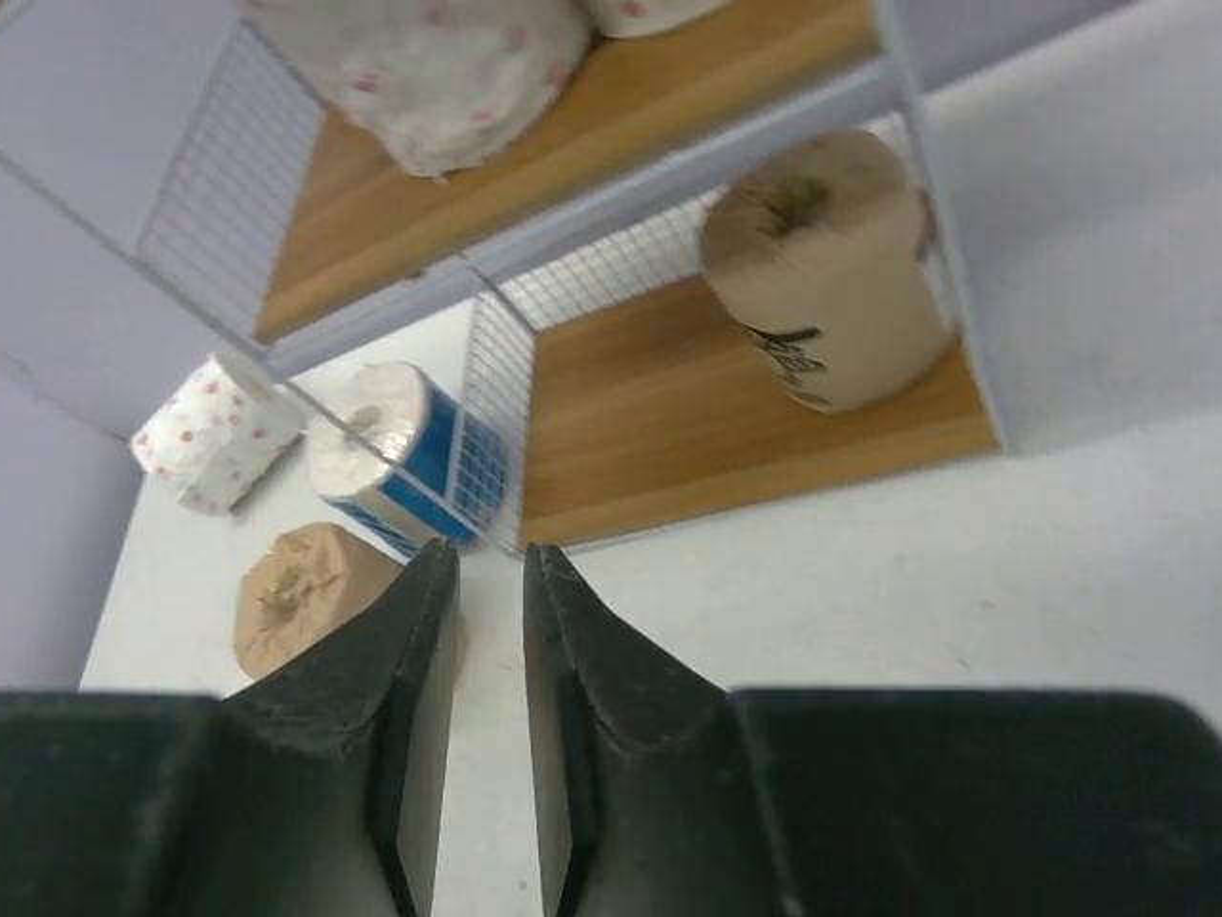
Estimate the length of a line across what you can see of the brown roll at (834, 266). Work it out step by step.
Actual size ≈ 13.9 cm
Edges: (765, 165), (913, 381)
Apparent size = √((913 - 765)² + (381 - 165)²) = 262 px
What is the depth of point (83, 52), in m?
0.57
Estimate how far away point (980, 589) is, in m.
0.40
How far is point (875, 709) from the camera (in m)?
0.03
